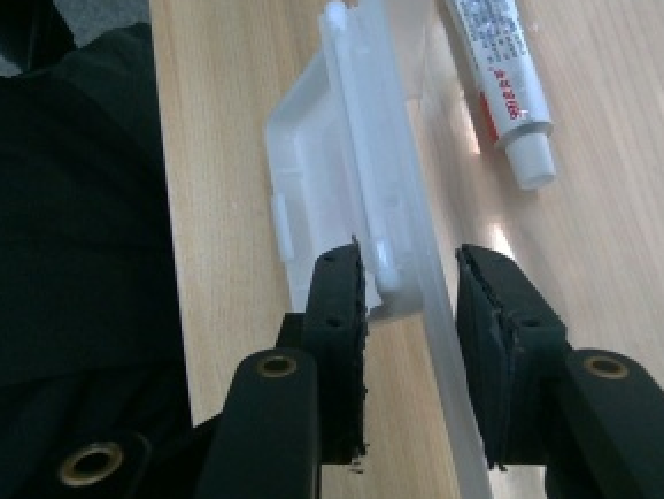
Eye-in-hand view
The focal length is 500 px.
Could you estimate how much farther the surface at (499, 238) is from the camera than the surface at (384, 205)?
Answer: Approximately 10.4 centimetres.
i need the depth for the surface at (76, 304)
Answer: Approximately 21.5 centimetres.
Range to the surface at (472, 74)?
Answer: Approximately 18.9 centimetres.
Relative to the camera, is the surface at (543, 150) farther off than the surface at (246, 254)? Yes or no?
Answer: No.
